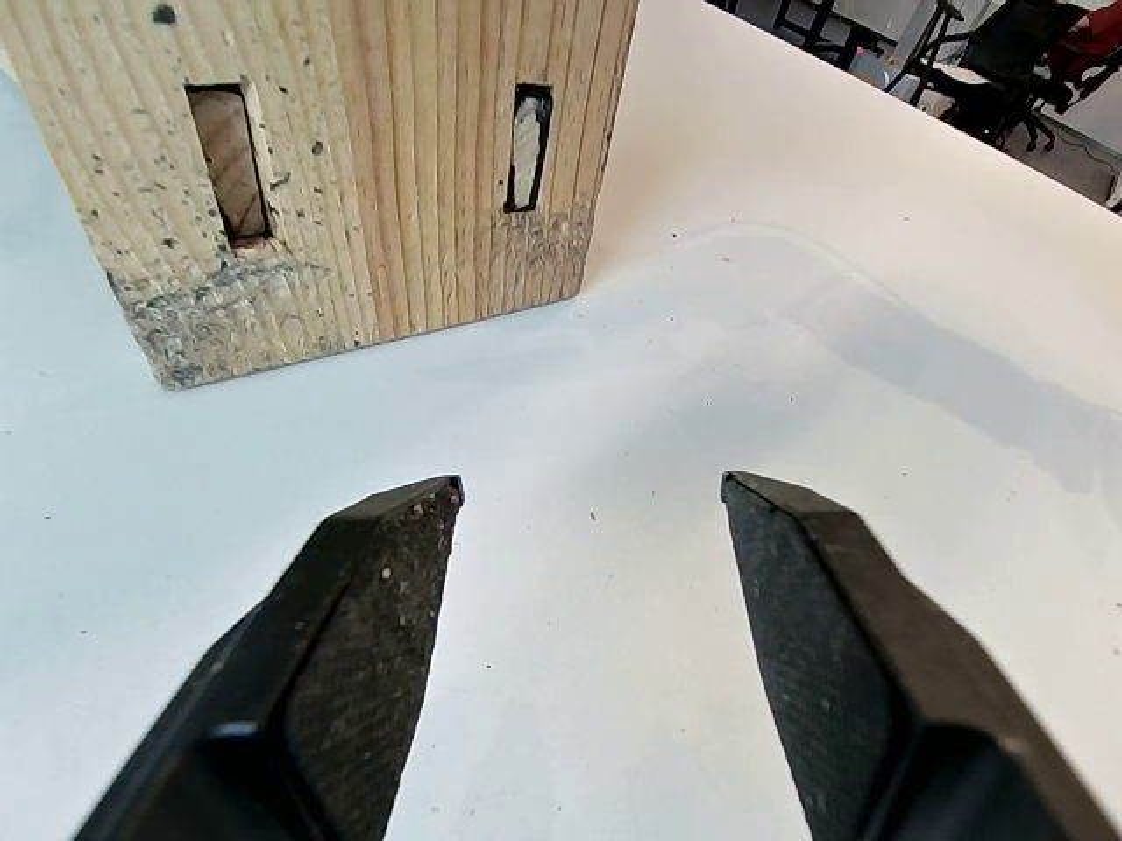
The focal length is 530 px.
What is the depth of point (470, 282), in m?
0.223
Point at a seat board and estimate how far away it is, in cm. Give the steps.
Position in the image: (367, 158)
Endpoints: (71, 193), (598, 193)
Size in the image = 598 − 71 = 527 px
True size ≈ 17.3 cm
Distance from the camera = focal length × true size ÷ size in the image = 530 × 17.3 ÷ 527 = 17.4 cm
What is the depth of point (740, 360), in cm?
25.7
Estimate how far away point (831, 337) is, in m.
0.287
